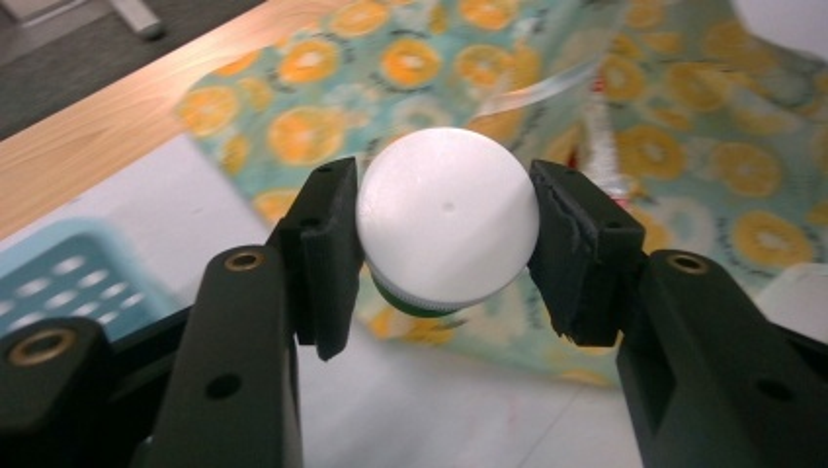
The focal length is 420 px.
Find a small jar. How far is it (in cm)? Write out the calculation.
Location: (448, 229)
Edge pixels: (361, 245), (532, 189)
Span in the image = sqrt((532 - 361)^2 + (245 - 189)^2) = 180 px
Actual span ≈ 4.4 cm
Distance from the camera = focal length * actual span / span in the image = 420 * 4.4 / 180 = 10.3 cm
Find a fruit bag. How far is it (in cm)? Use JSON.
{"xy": [411, 59], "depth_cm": 32.9}
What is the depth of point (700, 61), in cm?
34.1
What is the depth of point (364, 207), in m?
0.098
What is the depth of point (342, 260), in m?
0.086
